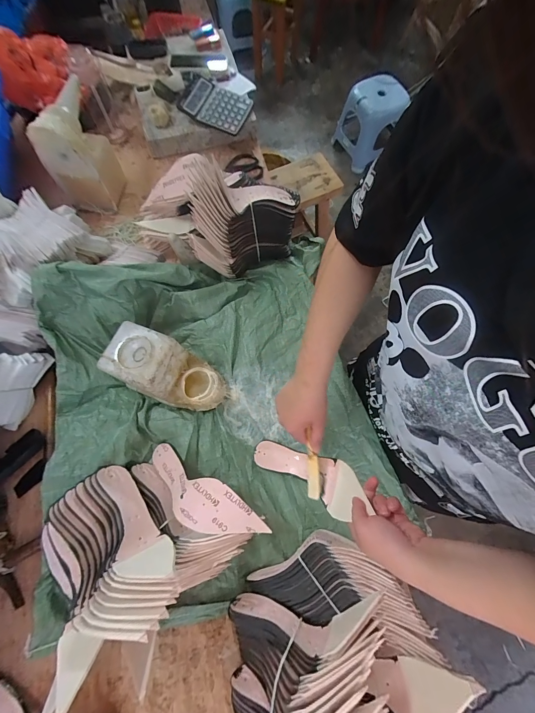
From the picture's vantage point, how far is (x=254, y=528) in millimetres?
461

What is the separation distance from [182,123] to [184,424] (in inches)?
29.92

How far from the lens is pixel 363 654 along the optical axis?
0.37m

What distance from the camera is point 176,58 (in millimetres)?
782

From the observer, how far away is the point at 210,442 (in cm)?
57.0

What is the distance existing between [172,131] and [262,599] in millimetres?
1045

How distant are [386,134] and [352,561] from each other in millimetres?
1786

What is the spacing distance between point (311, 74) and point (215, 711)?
8.327 feet

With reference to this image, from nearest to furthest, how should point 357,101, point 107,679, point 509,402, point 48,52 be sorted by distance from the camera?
1. point 509,402
2. point 107,679
3. point 48,52
4. point 357,101

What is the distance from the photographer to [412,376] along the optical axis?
0.27 m

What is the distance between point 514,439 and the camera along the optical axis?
0.19 meters

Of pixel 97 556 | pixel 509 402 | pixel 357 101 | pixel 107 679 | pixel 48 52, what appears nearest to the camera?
pixel 509 402

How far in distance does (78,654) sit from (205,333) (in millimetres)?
508

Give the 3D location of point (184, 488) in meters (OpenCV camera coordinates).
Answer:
(-0.136, 0.217, 0.478)

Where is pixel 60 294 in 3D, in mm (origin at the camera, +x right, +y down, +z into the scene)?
(-380, -113, 536)

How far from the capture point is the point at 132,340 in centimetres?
52.4

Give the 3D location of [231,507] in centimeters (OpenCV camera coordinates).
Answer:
(-5.7, 23.8, 46.3)

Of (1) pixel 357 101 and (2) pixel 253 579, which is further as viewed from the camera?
(1) pixel 357 101

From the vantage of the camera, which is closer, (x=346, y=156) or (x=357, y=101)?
(x=357, y=101)

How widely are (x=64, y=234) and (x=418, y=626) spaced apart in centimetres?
90.5

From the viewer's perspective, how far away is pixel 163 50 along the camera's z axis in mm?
771

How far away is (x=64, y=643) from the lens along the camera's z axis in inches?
15.43

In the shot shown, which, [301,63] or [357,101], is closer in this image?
[357,101]
